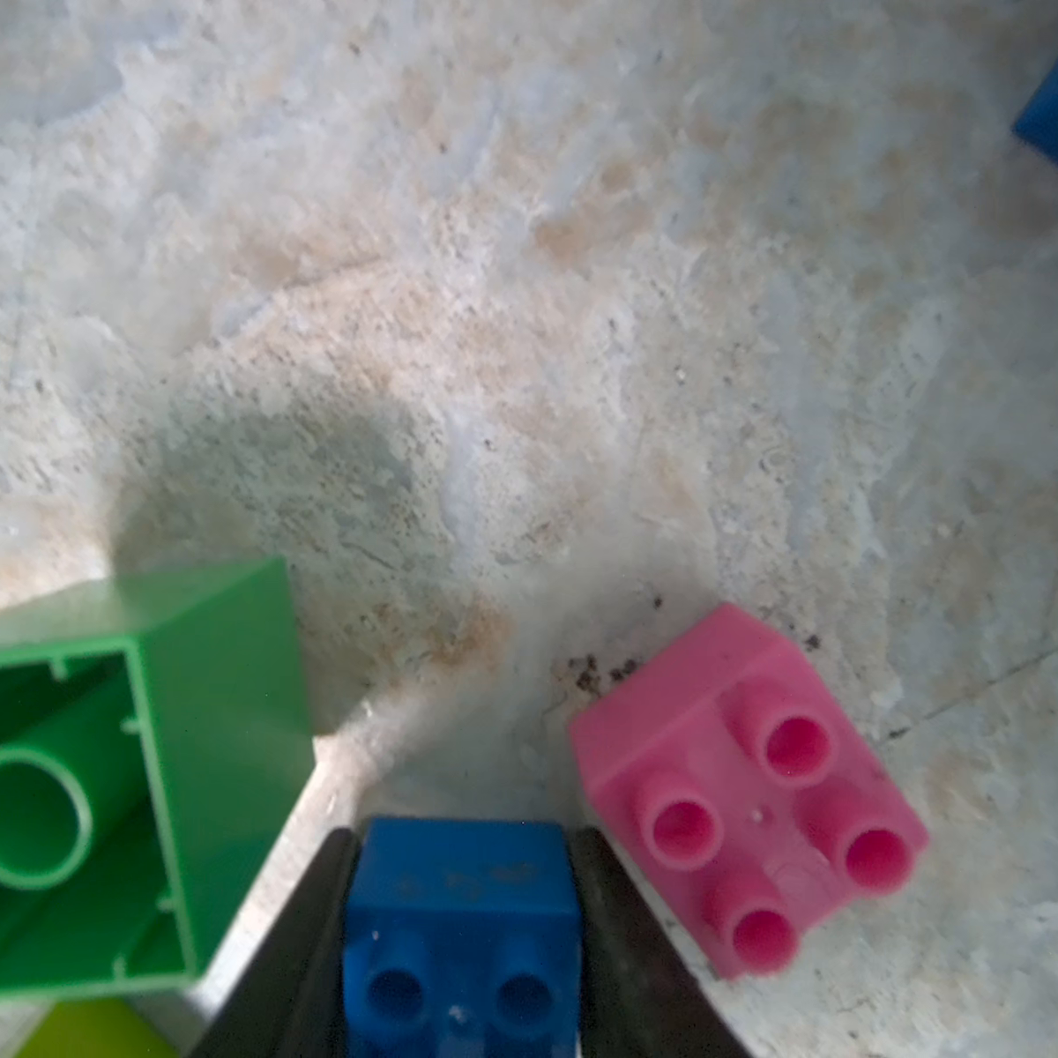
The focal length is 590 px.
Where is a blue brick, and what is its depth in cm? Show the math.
Pixel: (461, 964)
Opposite edges: (346, 938), (579, 938)
Apparent size = 579 - 346 = 233 px
Actual size ~ 3.0 cm
Distance from the camera = focal length * actual size / apparent size = 590 * 3.0 / 233 = 7.6 cm
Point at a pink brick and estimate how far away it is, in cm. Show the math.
Pixel: (743, 791)
Opposite edges: (641, 869), (848, 720)
Apparent size = sqrt((848 - 641)**2 + (869 - 720)**2) = 255 px
Actual size ~ 3.1 cm
Distance from the camera = focal length * actual size / apparent size = 590 * 3.1 / 255 = 7.2 cm
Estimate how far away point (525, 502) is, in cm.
9.1
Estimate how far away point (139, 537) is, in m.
0.093
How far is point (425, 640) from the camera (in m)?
0.094
